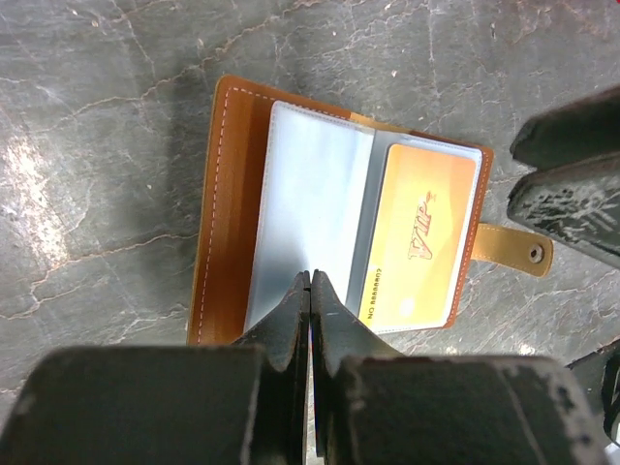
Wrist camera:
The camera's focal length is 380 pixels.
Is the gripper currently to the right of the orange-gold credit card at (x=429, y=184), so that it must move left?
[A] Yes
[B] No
[B] No
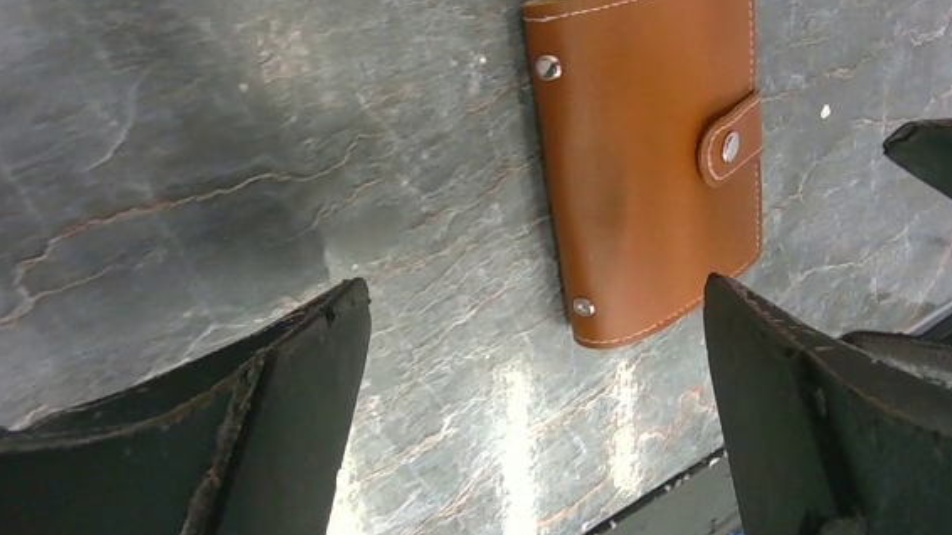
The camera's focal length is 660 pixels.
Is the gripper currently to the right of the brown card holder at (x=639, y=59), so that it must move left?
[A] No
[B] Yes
[A] No
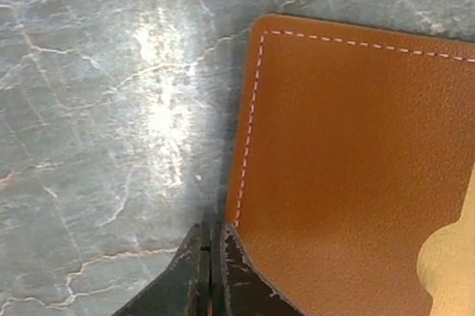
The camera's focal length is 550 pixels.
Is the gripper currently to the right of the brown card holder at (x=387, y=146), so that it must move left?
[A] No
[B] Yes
[A] No
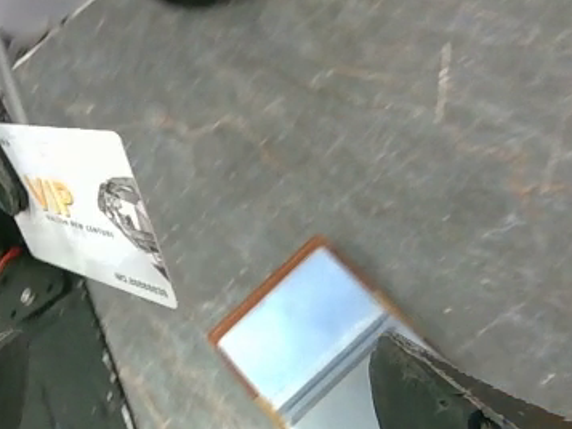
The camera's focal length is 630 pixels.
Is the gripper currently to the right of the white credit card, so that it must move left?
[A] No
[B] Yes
[B] Yes
